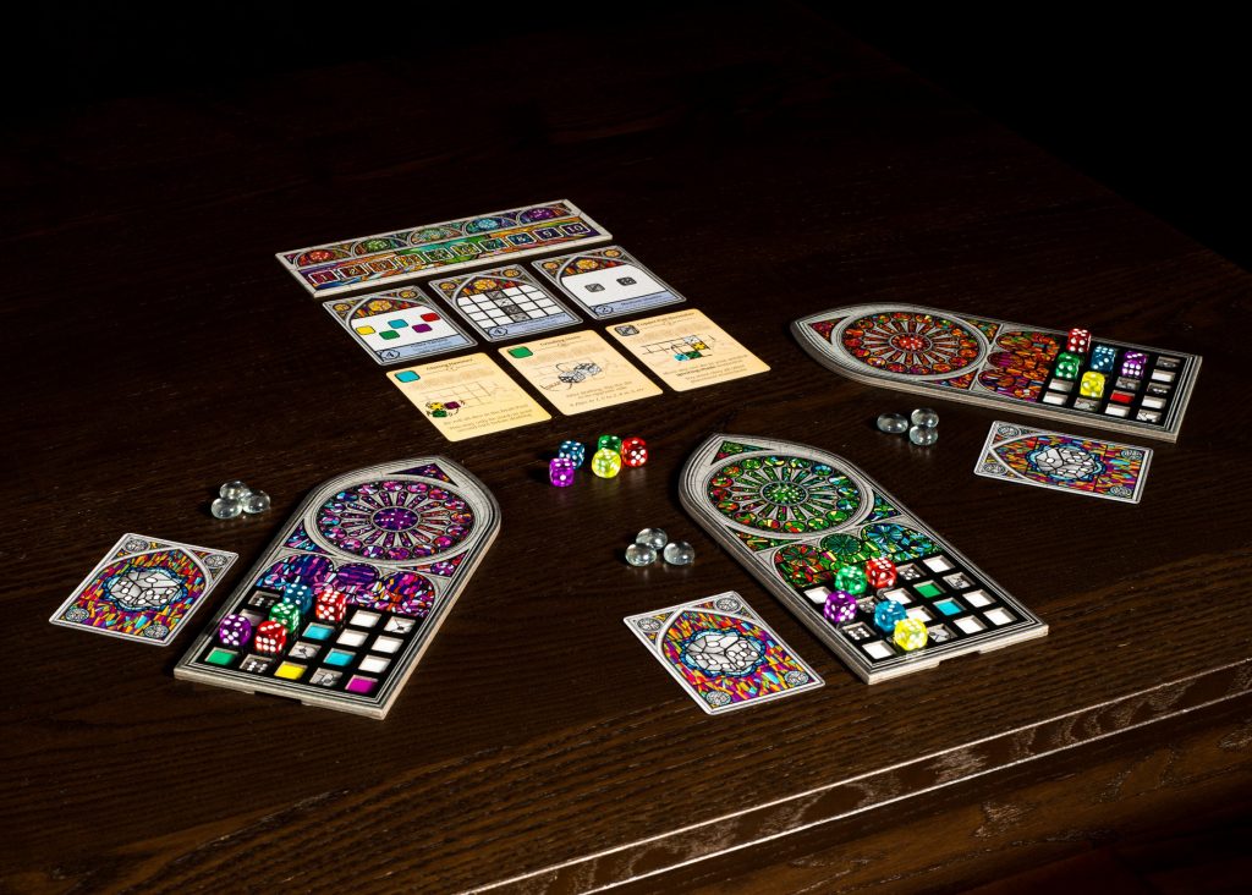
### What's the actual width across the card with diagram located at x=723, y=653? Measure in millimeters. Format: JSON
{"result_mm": 57}

